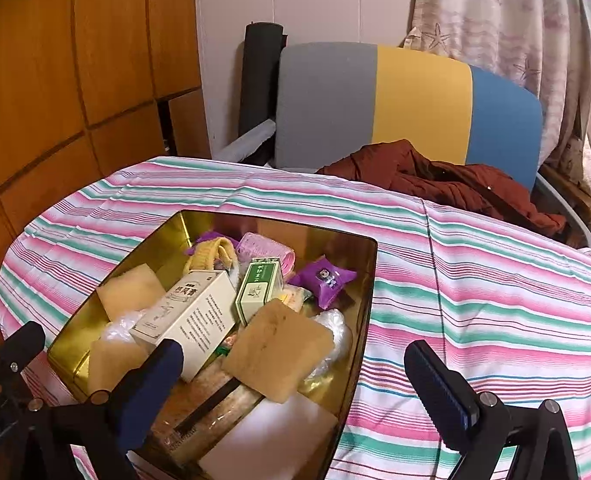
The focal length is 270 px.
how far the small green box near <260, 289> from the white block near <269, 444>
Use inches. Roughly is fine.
I'd say 5 inches.
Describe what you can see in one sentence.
A shiny gold-coloured tray full of sponges, small boxes and wrapped items sits on a table between black gripper fingers, with a chair, a dark reddish-brown cloth, wooden panels and a curtain behind it.
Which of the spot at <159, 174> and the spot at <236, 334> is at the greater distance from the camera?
Farther: the spot at <159, 174>
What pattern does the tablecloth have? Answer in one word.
Striped
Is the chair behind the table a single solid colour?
No, it has several colours.
